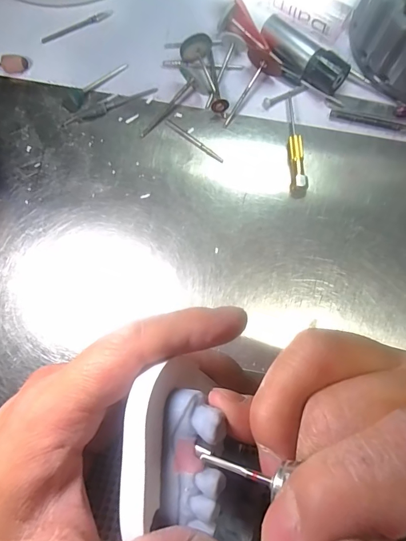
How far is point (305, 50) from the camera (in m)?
0.23
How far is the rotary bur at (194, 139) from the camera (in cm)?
23.4
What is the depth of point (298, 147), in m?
0.23
